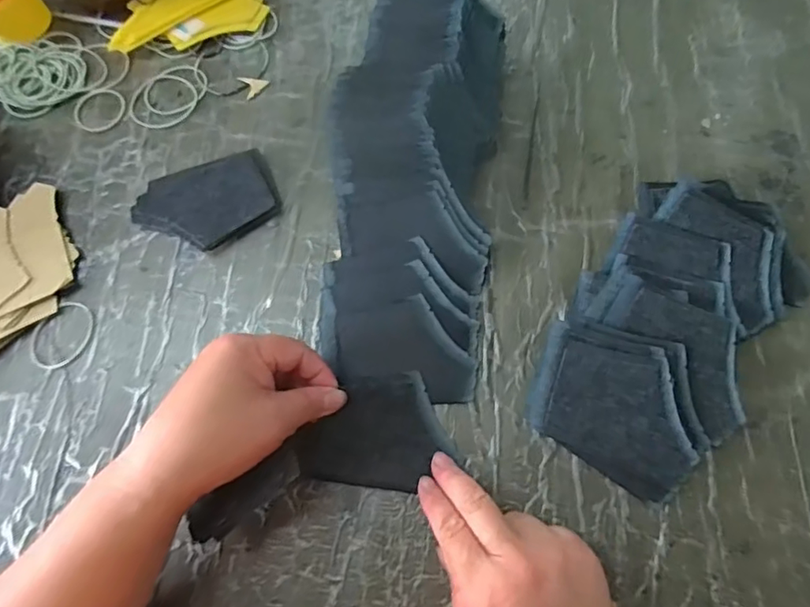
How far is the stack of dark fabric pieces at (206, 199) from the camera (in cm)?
40.9
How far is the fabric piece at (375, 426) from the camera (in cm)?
34.9
